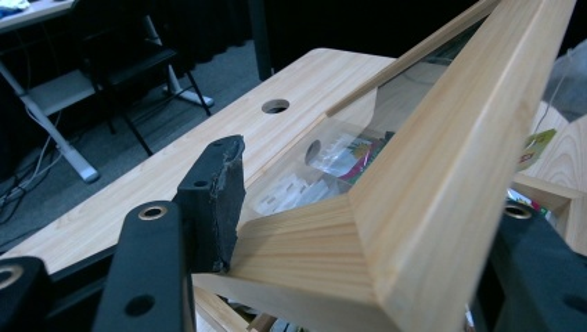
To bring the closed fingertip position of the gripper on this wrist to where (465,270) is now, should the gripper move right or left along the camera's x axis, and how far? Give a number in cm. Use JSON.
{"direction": "right", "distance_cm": 2.6}

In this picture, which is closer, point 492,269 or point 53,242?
point 492,269

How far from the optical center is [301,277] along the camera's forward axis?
0.069 metres

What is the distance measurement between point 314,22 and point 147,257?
4.371ft

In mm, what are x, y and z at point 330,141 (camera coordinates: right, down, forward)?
(39, -26, 318)

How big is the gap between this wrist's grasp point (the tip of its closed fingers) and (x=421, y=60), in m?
0.173

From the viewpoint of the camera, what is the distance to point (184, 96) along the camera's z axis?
6.809 feet

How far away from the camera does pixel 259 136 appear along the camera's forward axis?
465 millimetres

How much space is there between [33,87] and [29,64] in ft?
0.405

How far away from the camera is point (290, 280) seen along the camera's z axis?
0.071m

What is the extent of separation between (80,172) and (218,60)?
4.874 feet

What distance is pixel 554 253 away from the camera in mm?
62

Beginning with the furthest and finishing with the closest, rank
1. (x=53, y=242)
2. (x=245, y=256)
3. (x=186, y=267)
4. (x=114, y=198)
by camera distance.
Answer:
(x=114, y=198) > (x=53, y=242) > (x=245, y=256) > (x=186, y=267)

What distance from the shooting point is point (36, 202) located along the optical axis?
4.821 feet

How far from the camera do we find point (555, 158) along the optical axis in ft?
1.136

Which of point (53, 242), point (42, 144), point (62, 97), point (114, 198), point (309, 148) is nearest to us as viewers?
point (309, 148)

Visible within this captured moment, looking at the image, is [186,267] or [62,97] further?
[62,97]

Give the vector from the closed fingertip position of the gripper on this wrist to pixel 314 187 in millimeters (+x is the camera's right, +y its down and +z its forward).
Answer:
(15, 24, 170)

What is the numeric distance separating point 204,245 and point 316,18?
1302 millimetres

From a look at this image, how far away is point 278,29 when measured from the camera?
4.641 ft

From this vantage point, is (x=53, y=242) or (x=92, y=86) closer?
(x=53, y=242)

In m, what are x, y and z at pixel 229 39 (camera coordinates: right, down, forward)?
(-0.590, -1.161, 2.740)

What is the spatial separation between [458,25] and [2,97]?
2129mm

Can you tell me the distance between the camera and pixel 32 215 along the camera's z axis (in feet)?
4.613

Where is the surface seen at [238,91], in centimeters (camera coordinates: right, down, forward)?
(-38.2, -51.8, 209.2)

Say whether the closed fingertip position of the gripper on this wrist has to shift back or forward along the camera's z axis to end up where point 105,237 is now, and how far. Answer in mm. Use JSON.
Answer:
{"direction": "forward", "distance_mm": 246}
